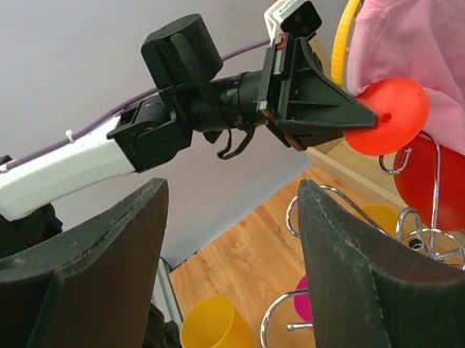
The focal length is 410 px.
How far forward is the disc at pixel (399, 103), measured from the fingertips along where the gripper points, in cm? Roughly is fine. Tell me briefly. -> Approx. 16 cm.
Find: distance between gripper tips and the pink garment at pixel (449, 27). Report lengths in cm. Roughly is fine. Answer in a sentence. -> I'd put it at 30 cm.
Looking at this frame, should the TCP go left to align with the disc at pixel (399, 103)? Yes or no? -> no
